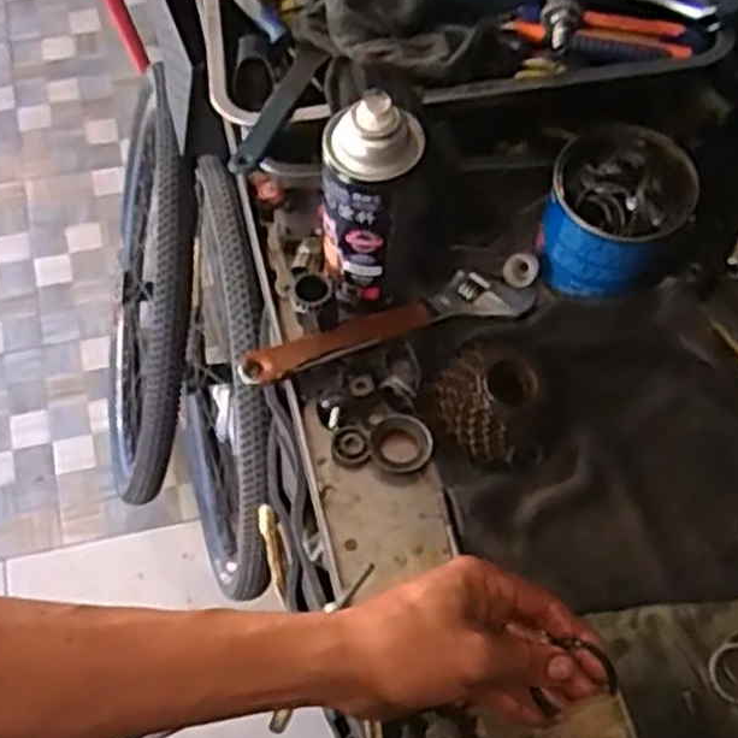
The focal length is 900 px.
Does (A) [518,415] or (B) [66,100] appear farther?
(B) [66,100]

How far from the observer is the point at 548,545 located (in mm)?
609

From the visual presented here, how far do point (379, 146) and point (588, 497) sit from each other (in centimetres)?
28.0

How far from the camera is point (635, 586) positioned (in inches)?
23.54

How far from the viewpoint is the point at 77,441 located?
1.56 m

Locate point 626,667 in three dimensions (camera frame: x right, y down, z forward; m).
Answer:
(0.166, 0.193, 0.563)

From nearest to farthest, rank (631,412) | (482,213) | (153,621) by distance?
(153,621) → (631,412) → (482,213)

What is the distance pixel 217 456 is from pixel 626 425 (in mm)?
907

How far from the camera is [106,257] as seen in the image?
180.5 centimetres

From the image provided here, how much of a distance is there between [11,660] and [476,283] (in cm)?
44.6

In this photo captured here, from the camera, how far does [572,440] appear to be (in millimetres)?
652

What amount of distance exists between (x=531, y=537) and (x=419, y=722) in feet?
0.49

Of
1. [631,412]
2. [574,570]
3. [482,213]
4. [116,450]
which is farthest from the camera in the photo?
[116,450]

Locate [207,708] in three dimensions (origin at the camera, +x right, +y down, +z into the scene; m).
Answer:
(-0.077, 0.163, 0.416)

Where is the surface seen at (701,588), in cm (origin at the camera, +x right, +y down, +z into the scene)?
(22.8, 15.1, 60.5)

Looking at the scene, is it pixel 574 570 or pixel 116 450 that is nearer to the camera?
pixel 574 570

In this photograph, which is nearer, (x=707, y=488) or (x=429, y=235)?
(x=707, y=488)

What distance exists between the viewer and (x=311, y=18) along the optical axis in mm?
720

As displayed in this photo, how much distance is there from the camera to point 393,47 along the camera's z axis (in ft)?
2.22

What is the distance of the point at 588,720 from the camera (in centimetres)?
44.3

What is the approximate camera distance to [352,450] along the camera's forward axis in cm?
64.1

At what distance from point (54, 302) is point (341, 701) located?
58.03 inches

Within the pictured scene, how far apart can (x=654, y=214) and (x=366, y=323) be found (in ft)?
0.72
